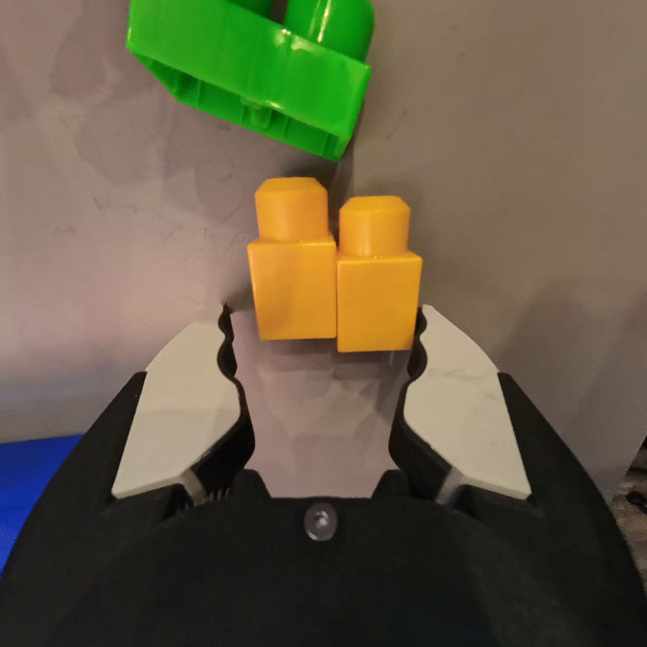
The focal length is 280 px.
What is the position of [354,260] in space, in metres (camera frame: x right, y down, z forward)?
(0.011, -0.023, 0.102)

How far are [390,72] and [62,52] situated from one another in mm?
116

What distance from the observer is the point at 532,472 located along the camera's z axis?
6.0 centimetres

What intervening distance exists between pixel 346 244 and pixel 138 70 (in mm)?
98

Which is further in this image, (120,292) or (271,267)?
(120,292)

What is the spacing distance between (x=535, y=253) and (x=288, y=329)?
122mm

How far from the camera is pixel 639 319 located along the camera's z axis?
0.149 m

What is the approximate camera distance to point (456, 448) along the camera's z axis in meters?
0.065

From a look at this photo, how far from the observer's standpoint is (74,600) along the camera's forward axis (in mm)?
43

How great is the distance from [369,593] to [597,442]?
232 millimetres

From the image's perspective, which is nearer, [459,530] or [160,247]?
[459,530]

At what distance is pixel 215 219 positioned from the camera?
0.123 m

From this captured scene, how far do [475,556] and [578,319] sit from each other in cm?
15.6

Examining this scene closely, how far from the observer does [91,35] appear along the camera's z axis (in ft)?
0.320

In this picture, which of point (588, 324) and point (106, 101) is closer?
point (106, 101)

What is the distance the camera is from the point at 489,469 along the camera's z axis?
60 mm

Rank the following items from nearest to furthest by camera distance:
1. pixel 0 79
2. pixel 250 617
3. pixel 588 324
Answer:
pixel 250 617 < pixel 0 79 < pixel 588 324

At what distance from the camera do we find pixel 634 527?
1.536m

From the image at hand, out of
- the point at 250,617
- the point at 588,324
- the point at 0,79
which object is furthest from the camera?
the point at 588,324

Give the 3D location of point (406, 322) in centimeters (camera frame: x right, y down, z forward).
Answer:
(3.3, 0.0, 11.2)

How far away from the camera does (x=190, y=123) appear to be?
10.9 cm

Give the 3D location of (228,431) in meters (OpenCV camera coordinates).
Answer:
(-0.023, 0.026, 0.068)
